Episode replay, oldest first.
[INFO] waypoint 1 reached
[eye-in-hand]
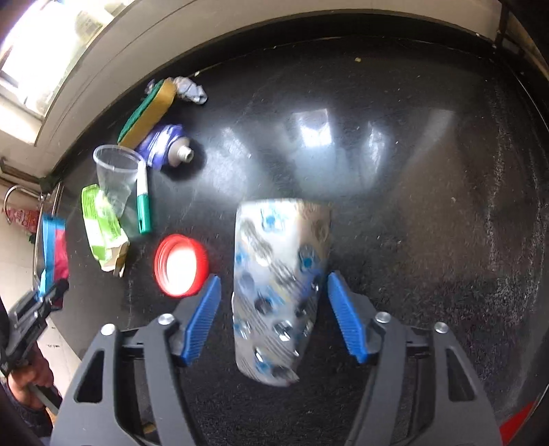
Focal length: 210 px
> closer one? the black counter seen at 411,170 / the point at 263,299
Between the black counter seen at 411,170 and the point at 263,299, the lens is nearest to the point at 263,299.
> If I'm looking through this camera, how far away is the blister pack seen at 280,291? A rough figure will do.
The picture puts the blister pack seen at 280,291 at a depth of 0.09 meters.
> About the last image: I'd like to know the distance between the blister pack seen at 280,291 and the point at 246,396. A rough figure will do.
The straight-line distance between the blister pack seen at 280,291 and the point at 246,396 is 0.12 meters.
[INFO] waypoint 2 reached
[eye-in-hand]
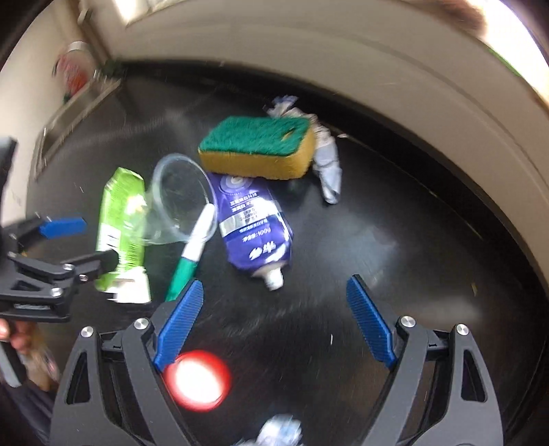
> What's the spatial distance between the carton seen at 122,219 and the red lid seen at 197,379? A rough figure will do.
Going straight from the carton seen at 122,219 to the red lid seen at 197,379 covers 0.15 meters.
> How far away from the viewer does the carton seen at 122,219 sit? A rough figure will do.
Seen from the camera, the carton seen at 122,219 lies at a depth of 0.15 meters.
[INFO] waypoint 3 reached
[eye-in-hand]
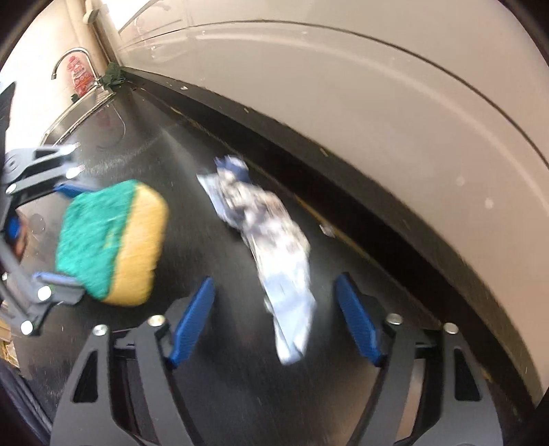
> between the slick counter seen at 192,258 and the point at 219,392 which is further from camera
Of the slick counter seen at 192,258 and the point at 219,392, the one sitting further away is the slick counter seen at 192,258.
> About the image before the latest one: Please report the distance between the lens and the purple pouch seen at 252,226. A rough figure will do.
The distance from the camera to the purple pouch seen at 252,226 comes out to 0.16 meters.
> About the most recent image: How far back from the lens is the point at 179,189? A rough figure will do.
The camera sees the point at 179,189 at a depth of 0.17 meters.
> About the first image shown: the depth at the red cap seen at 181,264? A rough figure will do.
The red cap seen at 181,264 sits 0.16 meters from the camera.
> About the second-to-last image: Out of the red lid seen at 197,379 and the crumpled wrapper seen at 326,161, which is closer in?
The nearer to the camera, of the red lid seen at 197,379 and the crumpled wrapper seen at 326,161, is the red lid.
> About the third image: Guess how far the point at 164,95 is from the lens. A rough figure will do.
In camera coordinates, the point at 164,95 has a depth of 0.23 meters.
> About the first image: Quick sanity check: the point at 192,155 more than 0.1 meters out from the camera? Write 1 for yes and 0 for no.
1
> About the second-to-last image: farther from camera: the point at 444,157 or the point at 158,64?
When the point at 444,157 and the point at 158,64 are compared by camera distance, the farther is the point at 158,64.
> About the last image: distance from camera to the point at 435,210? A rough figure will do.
In camera coordinates, the point at 435,210 has a depth of 0.08 meters.
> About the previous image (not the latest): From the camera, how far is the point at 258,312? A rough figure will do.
As far as I can tell, the point at 258,312 is 0.15 meters from the camera.
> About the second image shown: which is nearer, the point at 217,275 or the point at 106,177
Comparing the point at 217,275 and the point at 106,177, the smaller distance from the camera belongs to the point at 217,275.
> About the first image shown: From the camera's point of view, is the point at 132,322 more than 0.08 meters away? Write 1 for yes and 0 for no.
1
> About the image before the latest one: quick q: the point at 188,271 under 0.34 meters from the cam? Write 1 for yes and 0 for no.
1
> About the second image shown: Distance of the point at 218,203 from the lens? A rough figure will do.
Along the camera's viewing axis, the point at 218,203 is 0.18 meters out.
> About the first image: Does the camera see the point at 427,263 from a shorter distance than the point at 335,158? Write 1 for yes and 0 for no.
1
